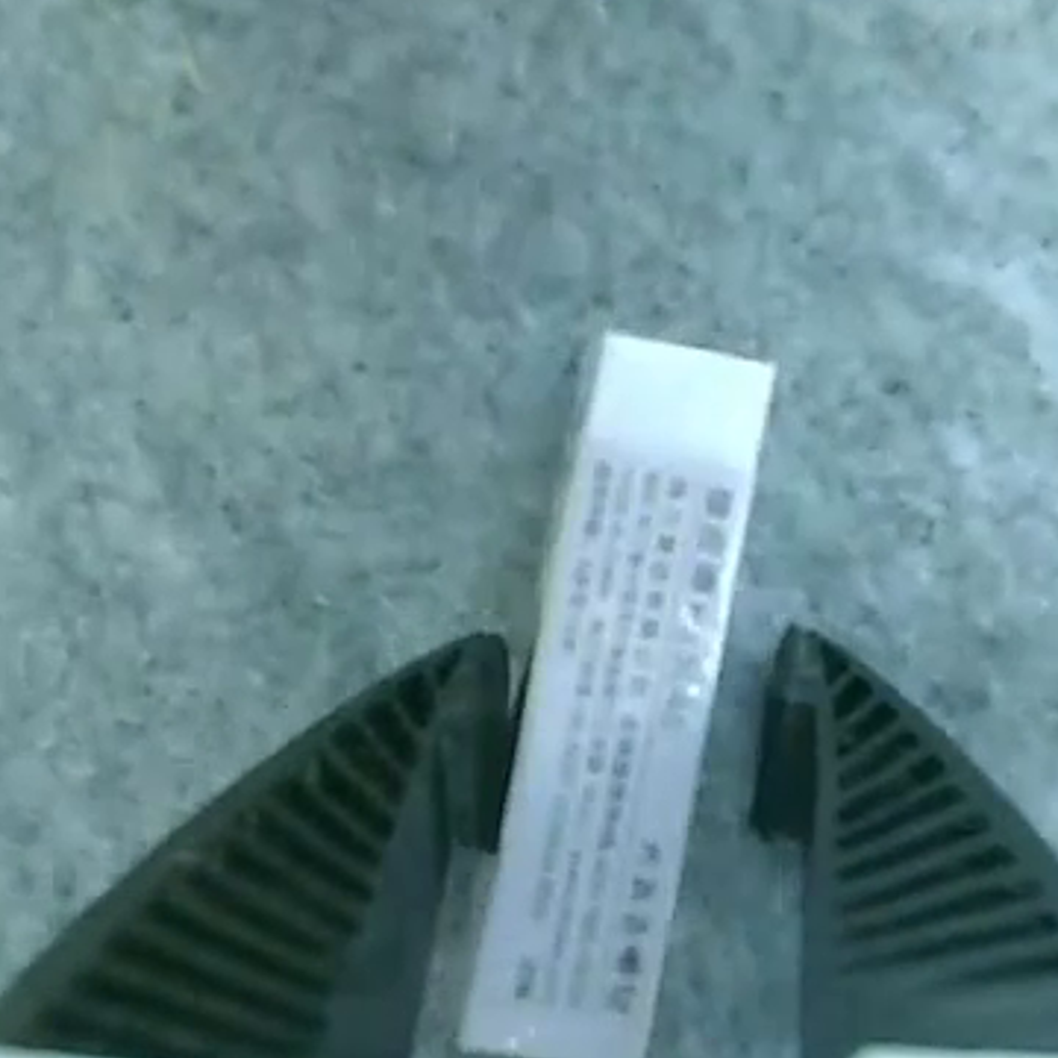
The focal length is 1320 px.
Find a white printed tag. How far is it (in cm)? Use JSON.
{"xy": [630, 695], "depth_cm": 11.4}
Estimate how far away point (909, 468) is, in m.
0.12
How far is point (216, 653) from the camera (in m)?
0.13
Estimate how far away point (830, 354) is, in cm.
12.4
